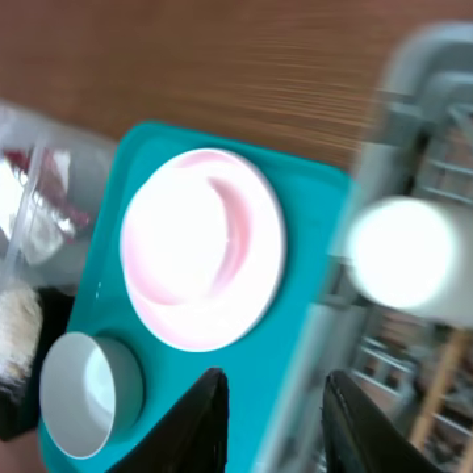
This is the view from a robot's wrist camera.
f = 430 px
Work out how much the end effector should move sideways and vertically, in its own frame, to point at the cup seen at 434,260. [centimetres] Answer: The gripper should go 7.6 centimetres to the right and 2.5 centimetres down.
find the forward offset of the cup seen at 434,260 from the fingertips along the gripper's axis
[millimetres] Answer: 109 millimetres more.
